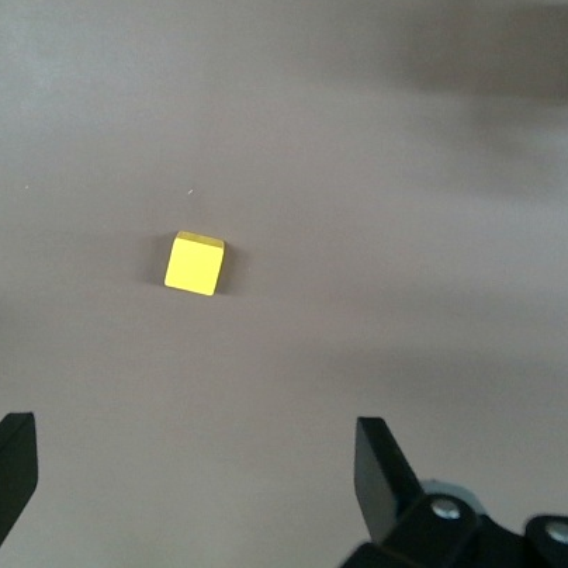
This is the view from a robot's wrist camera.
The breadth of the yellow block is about 5 cm.
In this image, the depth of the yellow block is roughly 53 cm.
